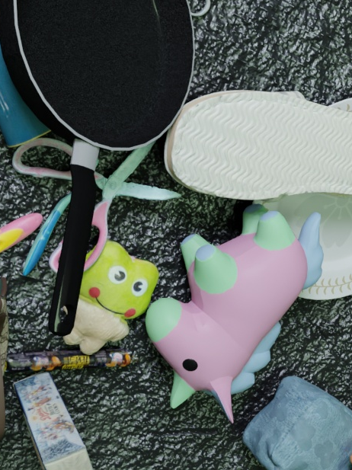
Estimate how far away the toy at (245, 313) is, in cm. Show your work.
Edges: (284, 218), (170, 407)
Real size ~ 22.6 cm
Apparent size = sqrt((284 - 170)**2 + (407 - 218)**2) = 221 px
Focal length ~ 700 px
Distance = focal length * real size / apparent size = 700 * 22.6 / 221 = 71.6 cm
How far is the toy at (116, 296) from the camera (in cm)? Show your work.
Edges: (140, 258), (83, 352)
Real size ~ 11.1 cm
Apparent size = sqrt((140 - 83)**2 + (352 - 258)**2) = 110 px
Distance = focal length * real size / apparent size = 700 * 11.1 / 110 = 70.6 cm
